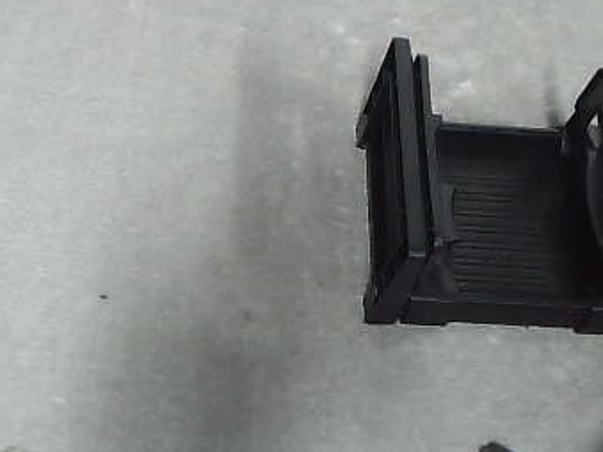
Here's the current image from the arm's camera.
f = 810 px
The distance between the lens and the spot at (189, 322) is 0.399 m.
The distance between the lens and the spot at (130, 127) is 0.447 m.
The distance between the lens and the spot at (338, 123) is 0.470 m.
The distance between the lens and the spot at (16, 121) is 0.437 m.
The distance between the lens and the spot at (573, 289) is 0.425 m.
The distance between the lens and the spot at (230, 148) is 0.450 m.
